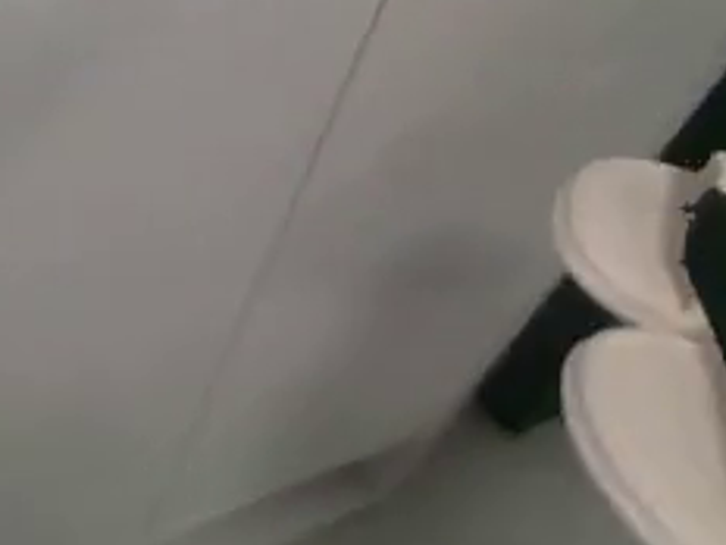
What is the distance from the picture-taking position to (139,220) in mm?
276

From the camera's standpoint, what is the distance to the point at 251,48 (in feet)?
0.84

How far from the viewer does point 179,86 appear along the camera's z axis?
249 mm

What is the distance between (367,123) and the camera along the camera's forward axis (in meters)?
0.32

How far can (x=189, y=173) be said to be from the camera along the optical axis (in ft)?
0.90

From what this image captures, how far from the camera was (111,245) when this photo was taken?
0.28 meters

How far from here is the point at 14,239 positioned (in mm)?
247

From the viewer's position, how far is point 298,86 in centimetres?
28.2
